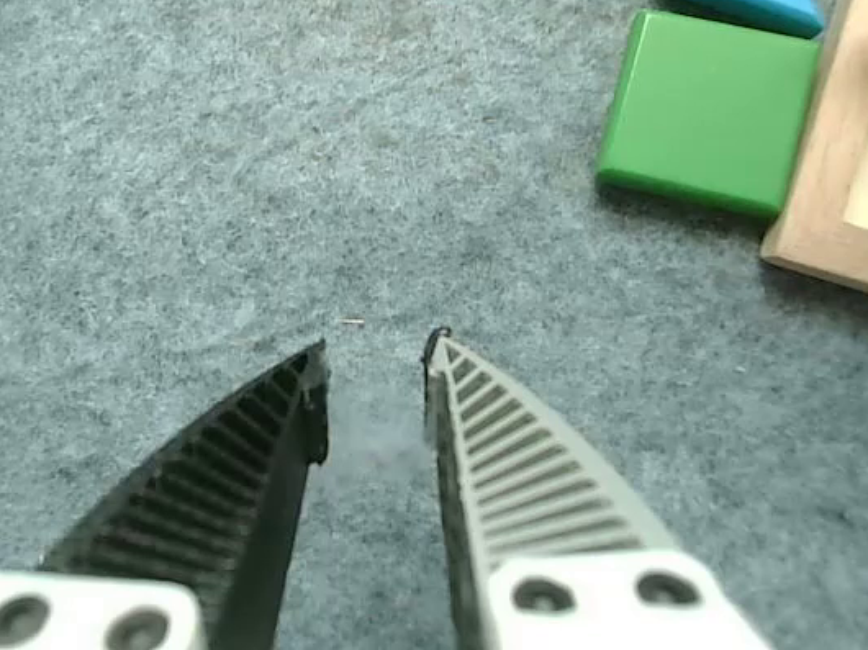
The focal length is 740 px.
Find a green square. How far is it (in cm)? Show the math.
Pixel: (713, 94)
Edges: (616, 92), (800, 131)
Size in pixels = sqrt((800 - 616)^2 + (131 - 92)^2) = 188 px
True size: about 3.5 cm
Depth = focal length * true size / size in pixels = 740 * 3.5 / 188 = 13.8 cm
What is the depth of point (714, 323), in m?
0.150
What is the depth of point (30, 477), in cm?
16.9
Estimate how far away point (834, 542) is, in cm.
14.3
